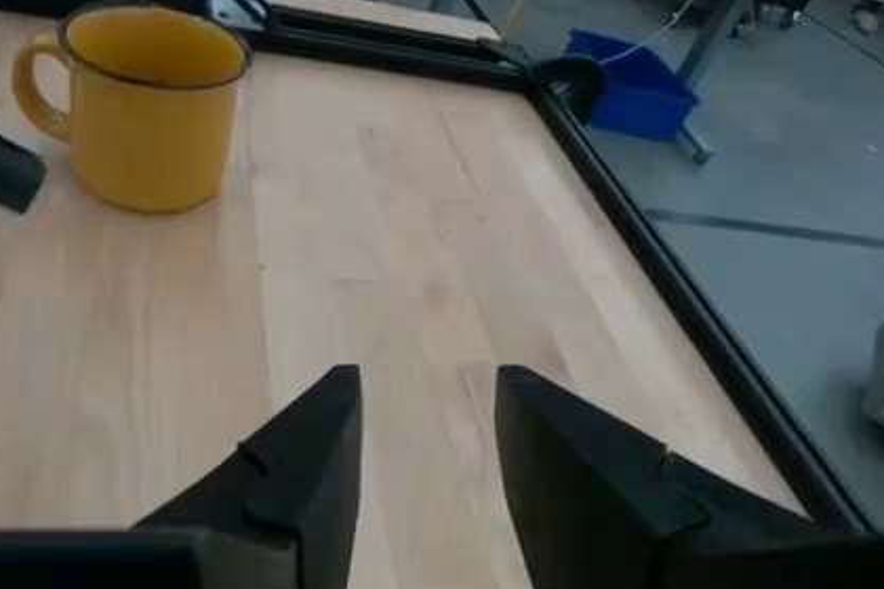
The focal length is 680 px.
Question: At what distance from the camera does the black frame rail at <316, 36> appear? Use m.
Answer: About 0.653 metres.

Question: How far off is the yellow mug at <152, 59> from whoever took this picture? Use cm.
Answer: About 45.1 centimetres.

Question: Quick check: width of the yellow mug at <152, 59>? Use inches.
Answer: About 5.6 inches.

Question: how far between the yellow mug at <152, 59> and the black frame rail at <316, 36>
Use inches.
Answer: About 9.5 inches.

